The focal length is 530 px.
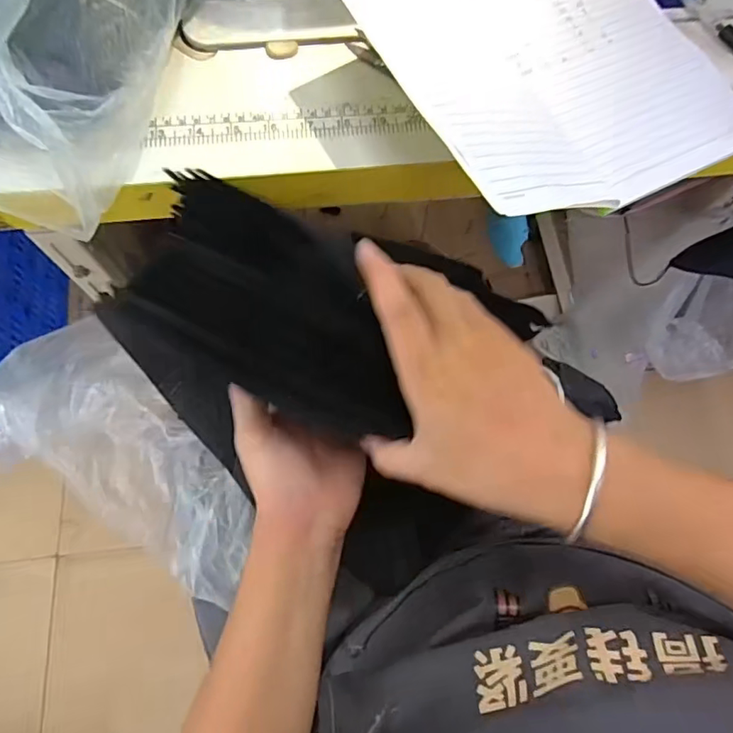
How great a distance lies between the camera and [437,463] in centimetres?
25.8

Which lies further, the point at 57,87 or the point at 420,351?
the point at 57,87

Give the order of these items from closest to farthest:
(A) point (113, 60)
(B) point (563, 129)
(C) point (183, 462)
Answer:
1. (A) point (113, 60)
2. (B) point (563, 129)
3. (C) point (183, 462)

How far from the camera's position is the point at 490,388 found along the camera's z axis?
0.795ft

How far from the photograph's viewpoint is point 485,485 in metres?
0.246

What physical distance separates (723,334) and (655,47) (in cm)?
50.2

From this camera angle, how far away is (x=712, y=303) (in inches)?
29.09

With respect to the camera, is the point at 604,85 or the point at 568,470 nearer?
the point at 568,470

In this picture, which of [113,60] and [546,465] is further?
[113,60]

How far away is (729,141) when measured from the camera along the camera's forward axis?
0.355 m

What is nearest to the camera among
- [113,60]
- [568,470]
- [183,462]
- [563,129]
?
[568,470]

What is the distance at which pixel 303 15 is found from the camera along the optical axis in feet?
1.228

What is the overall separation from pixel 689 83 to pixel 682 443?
0.959m

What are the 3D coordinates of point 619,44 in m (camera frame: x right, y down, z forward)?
(0.185, -0.236, 0.377)

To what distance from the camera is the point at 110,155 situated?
30.9 centimetres

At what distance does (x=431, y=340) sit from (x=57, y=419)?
0.283m

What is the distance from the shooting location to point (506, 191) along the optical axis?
27.1 cm

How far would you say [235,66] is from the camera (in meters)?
0.370

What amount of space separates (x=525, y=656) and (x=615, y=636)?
46mm

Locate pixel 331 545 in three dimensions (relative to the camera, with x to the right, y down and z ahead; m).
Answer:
(-0.019, 0.100, 0.299)

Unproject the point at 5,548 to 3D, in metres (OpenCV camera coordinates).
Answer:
(-0.641, 0.323, 0.942)

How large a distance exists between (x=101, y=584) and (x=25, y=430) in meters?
0.725

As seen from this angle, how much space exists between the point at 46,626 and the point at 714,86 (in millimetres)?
1159
